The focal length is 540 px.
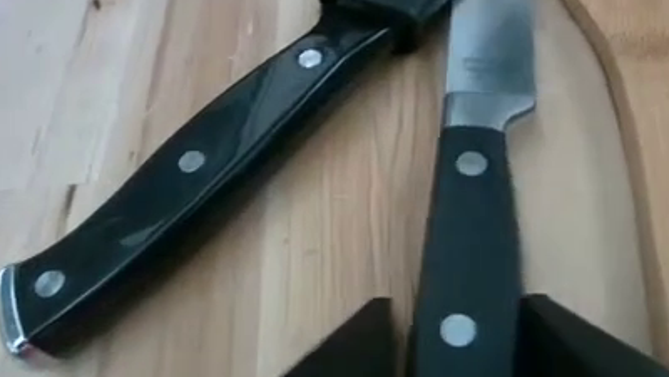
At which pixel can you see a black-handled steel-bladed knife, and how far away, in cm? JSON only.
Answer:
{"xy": [467, 258], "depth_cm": 9.4}

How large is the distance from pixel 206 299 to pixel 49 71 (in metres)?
0.085

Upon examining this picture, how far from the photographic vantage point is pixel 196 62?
0.497ft

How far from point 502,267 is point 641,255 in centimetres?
3.1

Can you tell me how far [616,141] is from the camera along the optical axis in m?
0.112

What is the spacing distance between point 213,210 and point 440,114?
0.054 meters

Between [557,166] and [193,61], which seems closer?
[557,166]

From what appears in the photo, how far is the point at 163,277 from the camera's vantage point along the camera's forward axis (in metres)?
0.119

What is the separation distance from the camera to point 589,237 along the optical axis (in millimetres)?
102

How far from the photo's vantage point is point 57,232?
5.13 inches

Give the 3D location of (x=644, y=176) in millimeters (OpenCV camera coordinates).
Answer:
(65, -3, 106)

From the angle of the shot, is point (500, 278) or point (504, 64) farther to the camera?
point (504, 64)

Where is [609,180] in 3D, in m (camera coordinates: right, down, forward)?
(0.058, -0.002, 0.107)

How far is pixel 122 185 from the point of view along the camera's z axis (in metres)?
0.124

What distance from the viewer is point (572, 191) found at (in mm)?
108

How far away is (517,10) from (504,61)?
0.018 meters

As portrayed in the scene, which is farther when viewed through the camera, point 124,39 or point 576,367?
point 124,39

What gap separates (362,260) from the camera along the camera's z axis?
0.109 m
